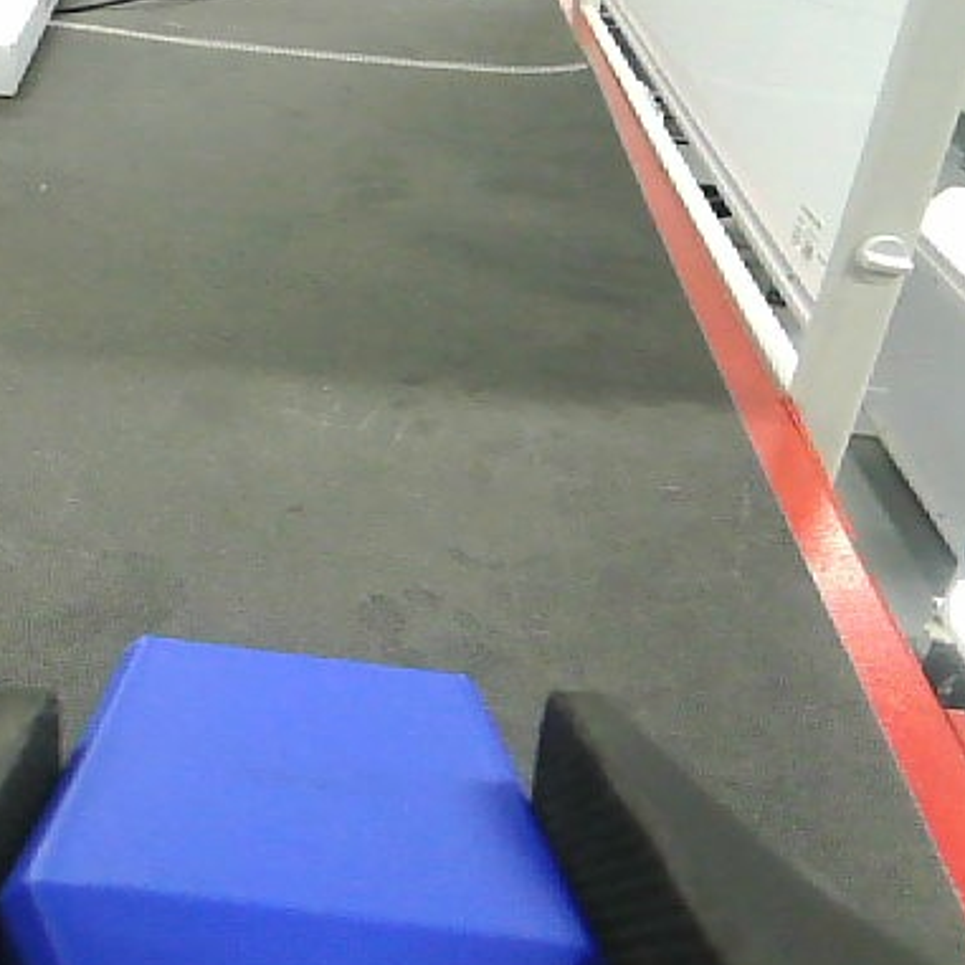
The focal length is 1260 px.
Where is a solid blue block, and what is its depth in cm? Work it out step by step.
Location: (287, 902)
Endpoints: (11, 878), (558, 878)
Span in the image = 558 - 11 = 547 px
True span ≈ 4.2 cm
Distance = focal length · true span / span in the image = 1260 · 4.2 / 547 = 9.7 cm
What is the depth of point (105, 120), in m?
1.061
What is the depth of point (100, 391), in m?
0.658
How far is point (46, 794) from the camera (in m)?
0.106
